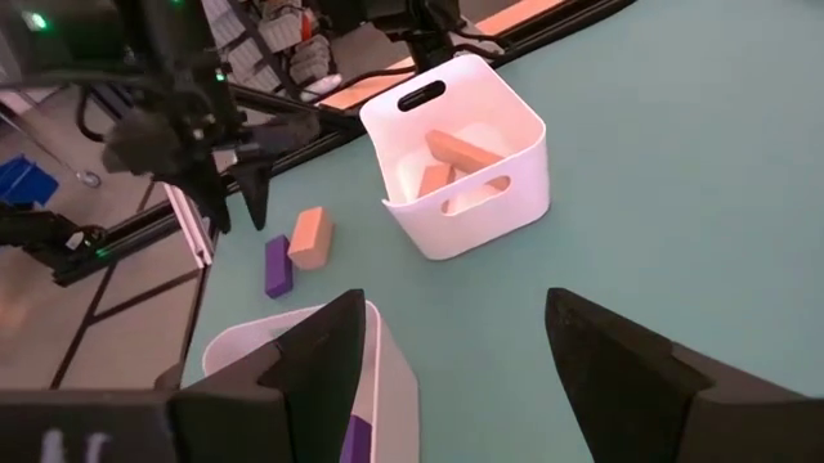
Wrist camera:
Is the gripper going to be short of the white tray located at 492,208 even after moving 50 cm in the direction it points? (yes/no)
No
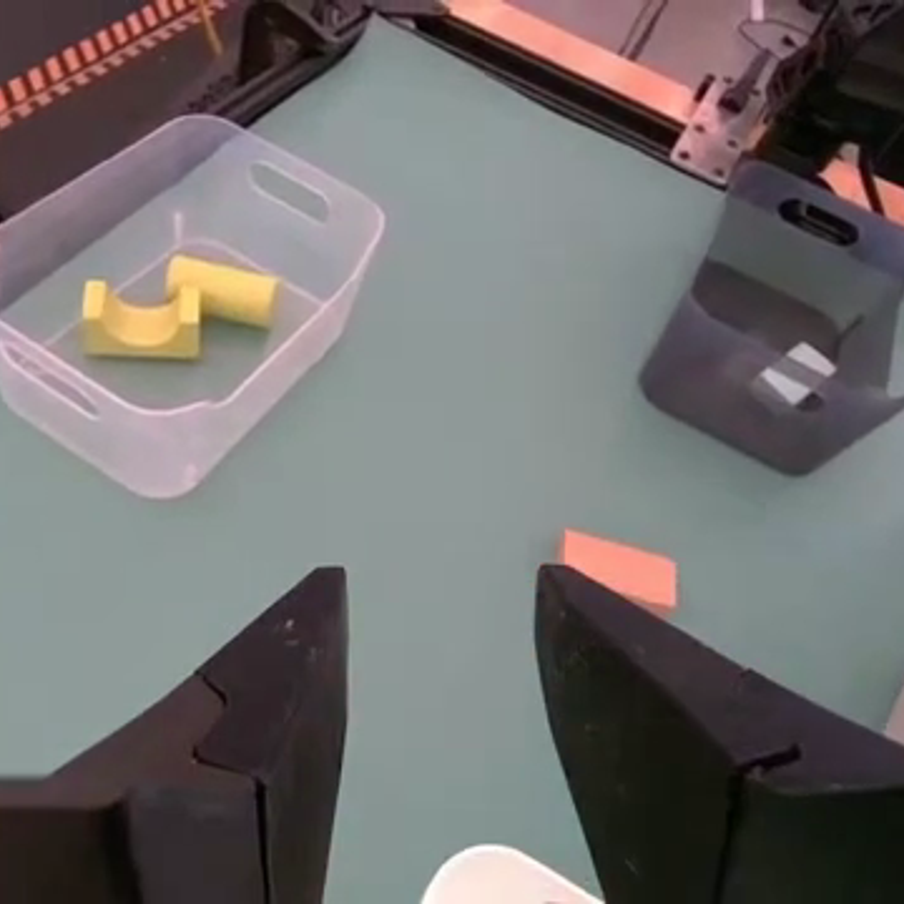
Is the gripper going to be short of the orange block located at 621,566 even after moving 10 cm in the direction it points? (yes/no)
Yes
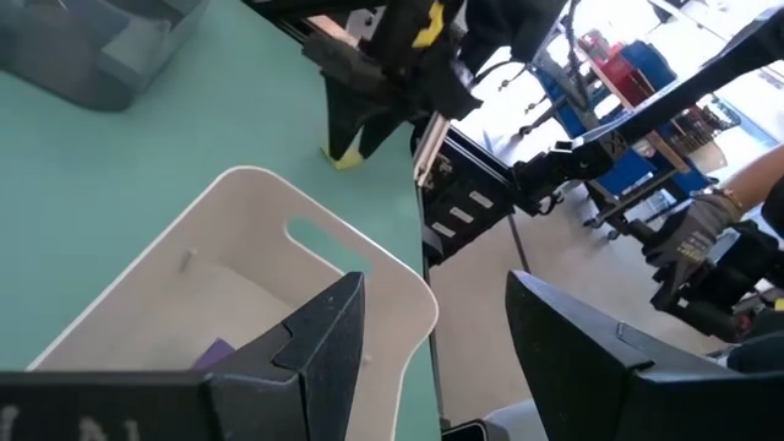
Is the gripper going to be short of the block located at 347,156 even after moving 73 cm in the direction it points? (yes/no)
No
